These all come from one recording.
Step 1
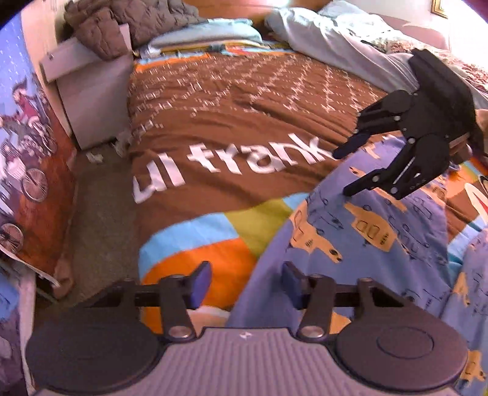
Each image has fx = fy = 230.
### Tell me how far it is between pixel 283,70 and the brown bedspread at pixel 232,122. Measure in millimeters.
469 mm.

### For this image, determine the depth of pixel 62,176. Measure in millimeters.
561 mm.

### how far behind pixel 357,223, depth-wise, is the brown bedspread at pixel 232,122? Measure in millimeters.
120 mm.

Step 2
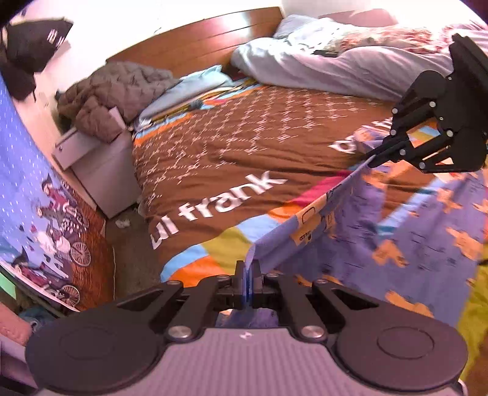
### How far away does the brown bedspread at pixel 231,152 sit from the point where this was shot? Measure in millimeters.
582 mm.

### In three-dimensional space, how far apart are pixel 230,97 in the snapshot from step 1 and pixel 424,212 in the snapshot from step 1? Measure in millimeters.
410 mm.

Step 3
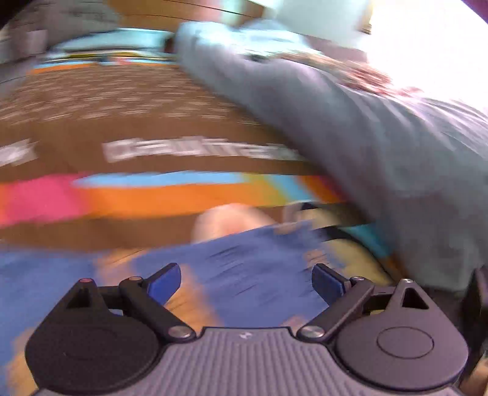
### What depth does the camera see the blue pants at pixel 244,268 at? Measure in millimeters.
251 mm.

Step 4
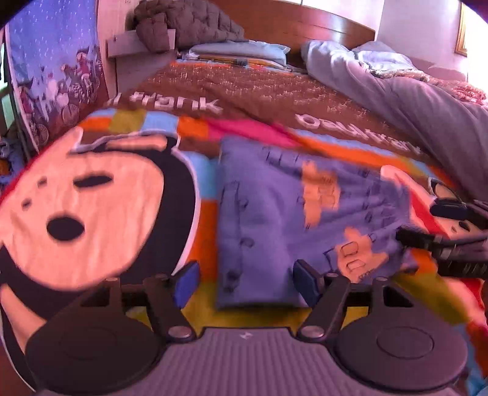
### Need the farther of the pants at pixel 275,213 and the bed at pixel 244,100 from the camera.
The bed.

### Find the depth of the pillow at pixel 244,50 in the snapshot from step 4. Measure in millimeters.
1124 mm.

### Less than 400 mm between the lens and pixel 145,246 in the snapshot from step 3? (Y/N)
Y.

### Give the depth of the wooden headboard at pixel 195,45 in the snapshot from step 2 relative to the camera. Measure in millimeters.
1271 mm.

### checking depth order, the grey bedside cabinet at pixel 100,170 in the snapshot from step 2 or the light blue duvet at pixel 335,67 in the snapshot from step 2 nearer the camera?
The light blue duvet.

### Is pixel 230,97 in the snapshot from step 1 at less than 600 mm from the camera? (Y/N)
Y.

